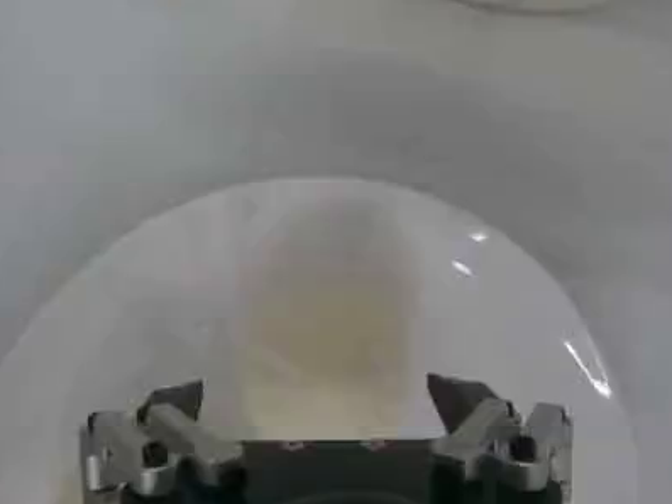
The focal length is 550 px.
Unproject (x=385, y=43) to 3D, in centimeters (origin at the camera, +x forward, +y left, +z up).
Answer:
(28.2, -2.4, 10.5)

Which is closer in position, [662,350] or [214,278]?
[214,278]

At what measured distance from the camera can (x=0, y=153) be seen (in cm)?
23.5

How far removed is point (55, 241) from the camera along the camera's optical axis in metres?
0.239

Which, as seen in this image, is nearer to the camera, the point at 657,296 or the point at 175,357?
the point at 175,357

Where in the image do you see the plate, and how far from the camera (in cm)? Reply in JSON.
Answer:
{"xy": [34, 379], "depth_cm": 22.8}

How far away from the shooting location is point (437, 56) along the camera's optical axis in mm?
289

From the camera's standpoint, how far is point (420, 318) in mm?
273

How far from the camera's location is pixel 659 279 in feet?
1.029

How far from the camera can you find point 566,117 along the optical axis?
305 millimetres

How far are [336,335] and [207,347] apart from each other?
6.1cm

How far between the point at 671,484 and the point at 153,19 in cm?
36.0

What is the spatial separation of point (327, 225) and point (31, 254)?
134 millimetres

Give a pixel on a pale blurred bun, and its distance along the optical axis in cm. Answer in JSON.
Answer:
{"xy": [324, 305], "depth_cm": 26.3}

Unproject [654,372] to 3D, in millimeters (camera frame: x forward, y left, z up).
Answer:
(309, -171, -65)

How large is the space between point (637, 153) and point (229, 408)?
25.7cm

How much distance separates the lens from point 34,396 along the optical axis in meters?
0.228

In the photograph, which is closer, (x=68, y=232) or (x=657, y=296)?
(x=68, y=232)

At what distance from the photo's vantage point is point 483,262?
0.277 m
